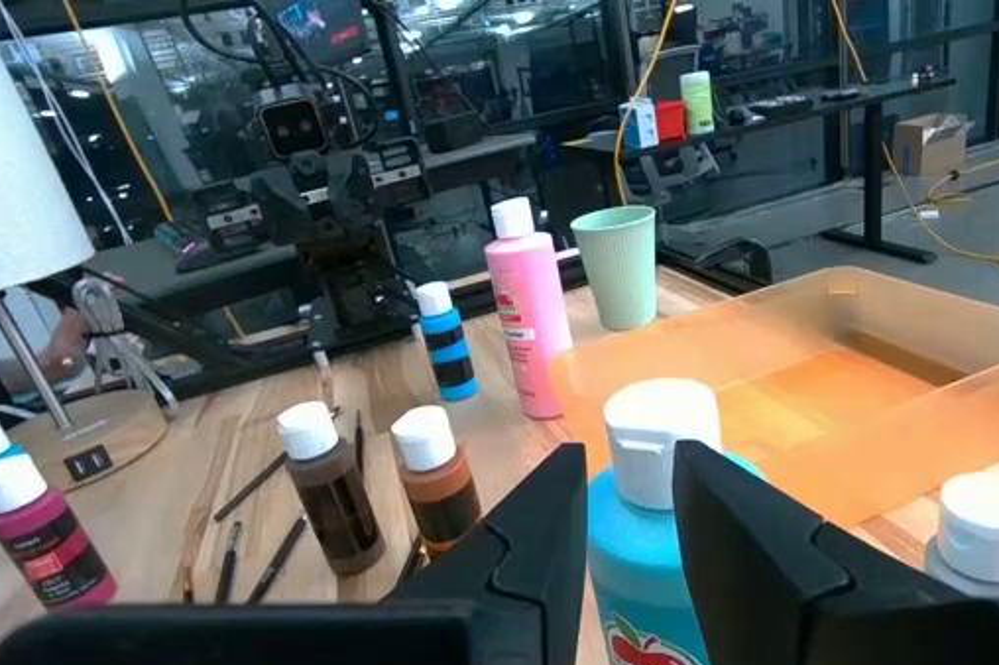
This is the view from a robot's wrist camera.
Which would a lidar pulse from the camera bounce back from later: the white cap at x=659, y=412 or the small teal bottle at x=441, y=317?
1. the white cap
2. the small teal bottle
2.
If you scatter-plot the objects' pixel coordinates on matplotlib's default y-up axes without inverting them, which of the dark pink white-capped bottle at x=30, y=520 or the white cap at x=659, y=412 is plotted lower?
1. the dark pink white-capped bottle
2. the white cap
2.
If you moved straight from the lens to each object at the same pace, which trip, to the white cap at x=659, y=412 or the small teal bottle at x=441, y=317, would be slower?
1. the small teal bottle
2. the white cap
1.
To widen the gap between the small teal bottle at x=441, y=317 and the dark pink white-capped bottle at x=30, y=520 by moving only the small teal bottle at x=441, y=317, should it be shoved left or right in the image?
1. right
2. left
1.
